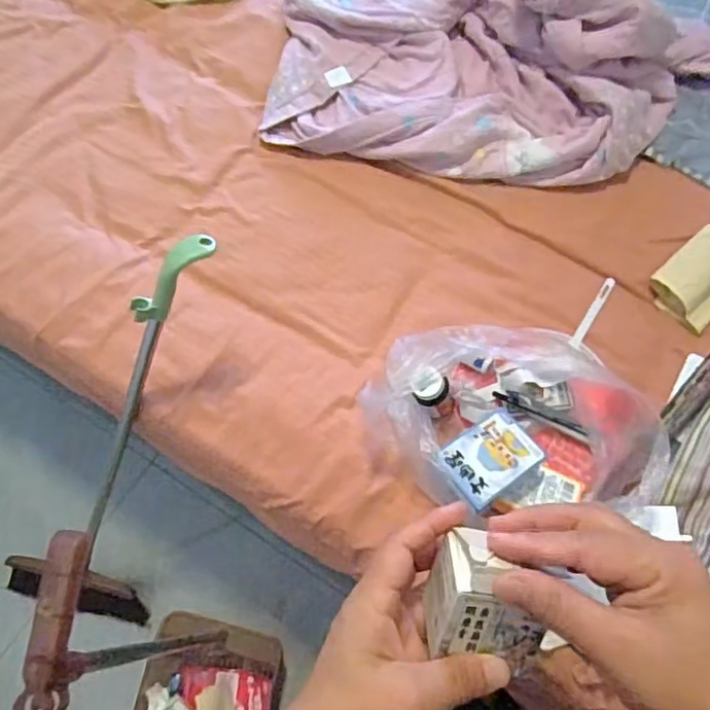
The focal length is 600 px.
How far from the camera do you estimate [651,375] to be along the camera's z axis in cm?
86.5

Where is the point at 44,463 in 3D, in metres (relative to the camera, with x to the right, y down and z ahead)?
(-0.681, 0.238, 1.324)

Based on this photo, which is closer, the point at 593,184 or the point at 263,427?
the point at 263,427

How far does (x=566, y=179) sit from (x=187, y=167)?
23.51 inches

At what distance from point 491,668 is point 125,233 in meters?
0.815

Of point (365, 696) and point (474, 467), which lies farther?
point (474, 467)

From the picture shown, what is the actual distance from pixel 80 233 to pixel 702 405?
3.026ft

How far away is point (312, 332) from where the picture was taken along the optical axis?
0.859 m

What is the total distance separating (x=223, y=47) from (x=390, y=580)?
1033mm

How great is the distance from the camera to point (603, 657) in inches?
10.26

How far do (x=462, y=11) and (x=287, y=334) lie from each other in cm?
64.1

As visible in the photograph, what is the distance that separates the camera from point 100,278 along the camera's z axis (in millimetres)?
895

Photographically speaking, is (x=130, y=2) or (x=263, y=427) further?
(x=130, y=2)

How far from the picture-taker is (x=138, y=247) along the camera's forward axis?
0.907 metres

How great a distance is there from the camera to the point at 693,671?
0.245 metres

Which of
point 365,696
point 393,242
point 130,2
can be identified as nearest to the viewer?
point 365,696

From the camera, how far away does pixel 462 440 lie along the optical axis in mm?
714

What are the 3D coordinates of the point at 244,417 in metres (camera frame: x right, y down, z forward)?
(-0.146, 0.082, 0.798)

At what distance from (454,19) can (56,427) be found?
116.1 cm

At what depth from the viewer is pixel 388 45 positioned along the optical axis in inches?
41.08

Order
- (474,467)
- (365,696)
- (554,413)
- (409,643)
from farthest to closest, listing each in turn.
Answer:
(554,413) → (474,467) → (409,643) → (365,696)

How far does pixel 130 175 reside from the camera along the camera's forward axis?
95.4 cm

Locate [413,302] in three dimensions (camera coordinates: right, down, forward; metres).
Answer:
(0.085, -0.077, 0.880)
